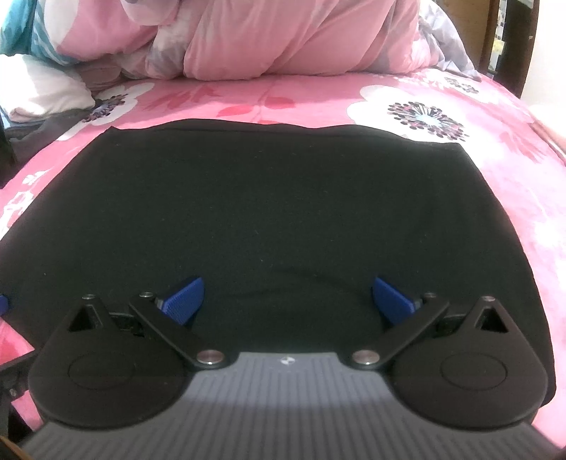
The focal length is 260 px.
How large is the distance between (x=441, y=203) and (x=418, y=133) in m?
0.15

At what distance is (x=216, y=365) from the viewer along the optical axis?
2.11 inches

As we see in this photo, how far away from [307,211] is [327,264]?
0.158 ft

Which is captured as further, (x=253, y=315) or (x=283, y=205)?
(x=283, y=205)

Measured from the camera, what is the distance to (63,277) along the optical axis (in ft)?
0.46

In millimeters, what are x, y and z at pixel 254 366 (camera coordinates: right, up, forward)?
(-7, -34, 54)

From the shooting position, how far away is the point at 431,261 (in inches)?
6.08

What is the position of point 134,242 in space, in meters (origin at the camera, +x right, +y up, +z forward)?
(-0.109, -0.016, 0.167)

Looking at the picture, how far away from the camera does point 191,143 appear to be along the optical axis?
260mm

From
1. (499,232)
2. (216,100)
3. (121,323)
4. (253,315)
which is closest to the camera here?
(121,323)

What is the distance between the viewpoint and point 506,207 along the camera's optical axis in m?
0.19

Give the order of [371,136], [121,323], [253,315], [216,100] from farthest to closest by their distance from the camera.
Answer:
[216,100] > [371,136] > [253,315] > [121,323]

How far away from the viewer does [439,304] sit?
0.08 metres

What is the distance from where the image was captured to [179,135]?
27.3 centimetres

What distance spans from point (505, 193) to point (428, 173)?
10.4cm

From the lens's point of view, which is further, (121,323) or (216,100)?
(216,100)

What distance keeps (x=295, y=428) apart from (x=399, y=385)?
24mm

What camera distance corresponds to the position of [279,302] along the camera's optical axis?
0.14 metres

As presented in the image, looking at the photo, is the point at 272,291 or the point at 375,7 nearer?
the point at 272,291

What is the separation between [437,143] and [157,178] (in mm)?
307

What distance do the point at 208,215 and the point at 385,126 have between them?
0.834 feet

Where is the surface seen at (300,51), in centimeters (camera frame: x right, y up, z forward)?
(2.4, 28.3, 38.3)

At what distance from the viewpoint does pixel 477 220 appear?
0.18 m
